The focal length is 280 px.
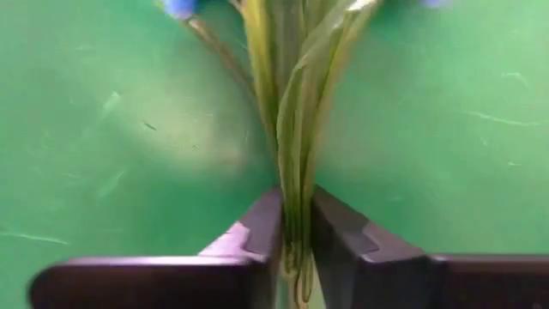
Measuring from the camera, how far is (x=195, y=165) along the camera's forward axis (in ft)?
0.370

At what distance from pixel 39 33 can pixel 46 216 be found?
2.94 inches

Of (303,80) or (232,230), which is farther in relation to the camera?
(303,80)

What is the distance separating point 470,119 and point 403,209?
4.7 centimetres

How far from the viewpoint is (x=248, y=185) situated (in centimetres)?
11.2

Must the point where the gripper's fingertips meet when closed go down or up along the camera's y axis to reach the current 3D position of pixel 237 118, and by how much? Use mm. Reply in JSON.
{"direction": "up", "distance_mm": 32}

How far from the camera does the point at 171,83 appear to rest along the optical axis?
112mm

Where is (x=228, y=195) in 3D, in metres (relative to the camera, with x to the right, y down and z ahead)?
(-0.018, 0.017, 0.113)

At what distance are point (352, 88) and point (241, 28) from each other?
50 millimetres

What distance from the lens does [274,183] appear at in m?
0.111

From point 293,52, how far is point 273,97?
17 millimetres

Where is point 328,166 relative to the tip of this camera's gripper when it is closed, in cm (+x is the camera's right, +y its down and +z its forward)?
(1.2, -1.3, 0.3)

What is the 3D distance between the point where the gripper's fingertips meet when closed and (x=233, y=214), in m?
0.027

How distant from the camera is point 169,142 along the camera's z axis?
113mm

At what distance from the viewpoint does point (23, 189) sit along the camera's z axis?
4.46 inches

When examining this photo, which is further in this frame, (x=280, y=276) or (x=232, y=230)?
(x=280, y=276)

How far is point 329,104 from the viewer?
0.108 metres

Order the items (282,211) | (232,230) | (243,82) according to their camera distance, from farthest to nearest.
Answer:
(243,82)
(282,211)
(232,230)

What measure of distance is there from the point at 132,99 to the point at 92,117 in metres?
0.018

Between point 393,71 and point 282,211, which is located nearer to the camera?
point 282,211

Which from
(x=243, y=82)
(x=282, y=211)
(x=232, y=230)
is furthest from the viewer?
(x=243, y=82)

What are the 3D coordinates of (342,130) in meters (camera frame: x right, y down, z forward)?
(0.028, -0.009, 0.113)

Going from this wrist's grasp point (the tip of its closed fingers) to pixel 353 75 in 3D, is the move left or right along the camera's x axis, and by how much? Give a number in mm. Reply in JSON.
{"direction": "right", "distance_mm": 22}

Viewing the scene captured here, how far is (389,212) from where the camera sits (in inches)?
4.54

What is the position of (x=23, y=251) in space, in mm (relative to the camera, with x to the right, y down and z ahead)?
(-103, 41, 114)

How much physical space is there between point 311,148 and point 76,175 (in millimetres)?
96

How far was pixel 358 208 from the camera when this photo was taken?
0.114m
